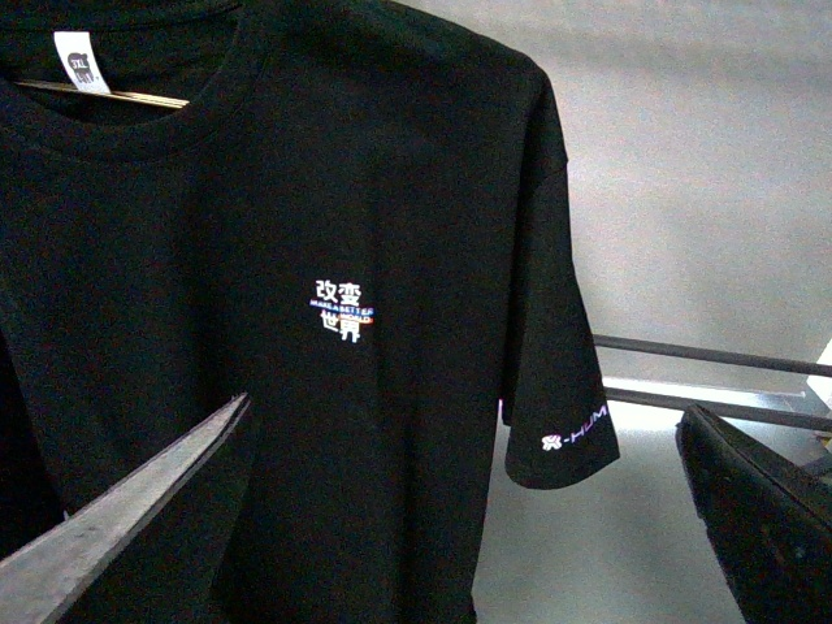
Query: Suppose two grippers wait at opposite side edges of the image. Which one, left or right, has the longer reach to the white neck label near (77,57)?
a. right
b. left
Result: a
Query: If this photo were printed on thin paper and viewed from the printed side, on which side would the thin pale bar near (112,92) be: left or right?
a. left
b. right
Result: a
